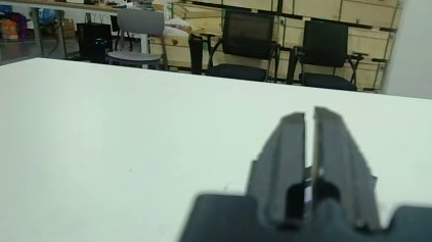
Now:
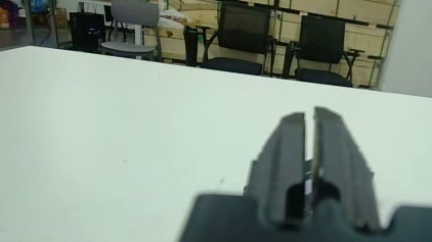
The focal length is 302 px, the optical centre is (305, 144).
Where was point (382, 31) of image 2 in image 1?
[385, 33]
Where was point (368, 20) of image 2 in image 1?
[371, 24]
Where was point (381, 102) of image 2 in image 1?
[383, 104]
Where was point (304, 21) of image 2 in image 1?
[307, 26]
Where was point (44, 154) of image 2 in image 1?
[51, 164]
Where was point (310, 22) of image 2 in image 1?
[313, 27]
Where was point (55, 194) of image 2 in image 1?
[61, 203]
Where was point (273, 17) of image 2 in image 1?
[277, 23]
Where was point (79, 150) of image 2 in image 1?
[85, 159]
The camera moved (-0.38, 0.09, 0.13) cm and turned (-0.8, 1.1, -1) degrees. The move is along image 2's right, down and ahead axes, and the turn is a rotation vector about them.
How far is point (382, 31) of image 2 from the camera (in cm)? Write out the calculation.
Match in image 1: (385, 33)
Lens distortion: small
Corrected for the turn = (385, 33) rotated by (0.8, -1.1, 1) degrees = (381, 30)
Shift in x = 381 - 382 = -1 px, too small to triangulate
Depth ≈ 310.7 cm
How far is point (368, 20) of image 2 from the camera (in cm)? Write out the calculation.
Match in image 1: (371, 24)
Lens distortion: small
Corrected for the turn = (371, 24) rotated by (0.8, -1.1, 1) degrees = (367, 21)
Shift in x = 367 - 368 = -1 px, too small to triangulate
Depth ≈ 312.3 cm
